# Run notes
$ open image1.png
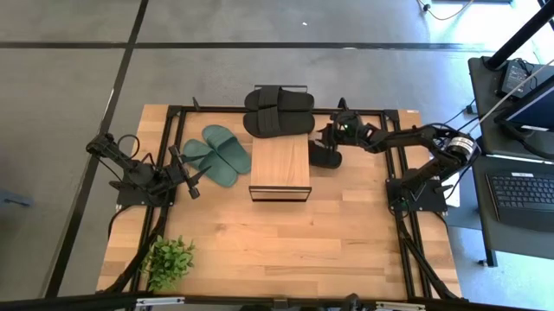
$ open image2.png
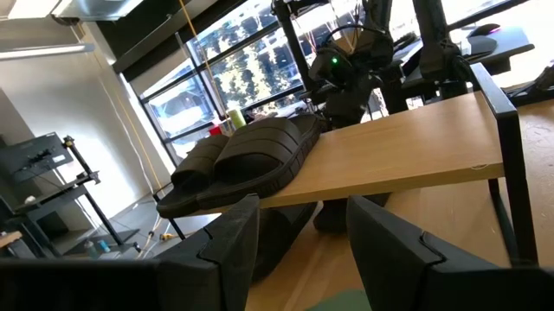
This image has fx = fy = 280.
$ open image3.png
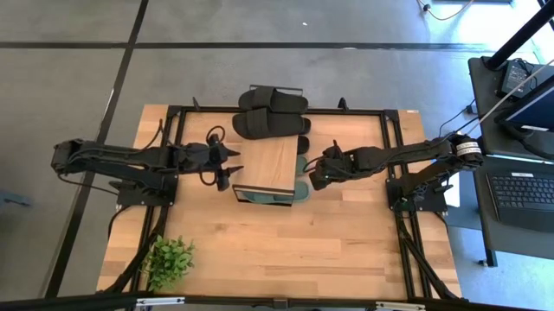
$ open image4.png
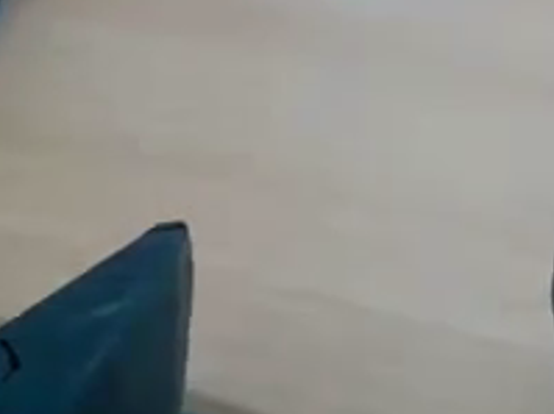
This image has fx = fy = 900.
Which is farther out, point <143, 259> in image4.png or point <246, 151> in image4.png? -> Point <246, 151> in image4.png
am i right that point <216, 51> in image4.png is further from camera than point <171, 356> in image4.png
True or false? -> True
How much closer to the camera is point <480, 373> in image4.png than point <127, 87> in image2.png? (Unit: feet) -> 12.6 feet
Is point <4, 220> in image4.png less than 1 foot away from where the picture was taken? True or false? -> True
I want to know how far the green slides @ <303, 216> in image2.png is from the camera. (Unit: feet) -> Approximately 1.7 feet
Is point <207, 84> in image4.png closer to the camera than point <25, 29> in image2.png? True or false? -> True
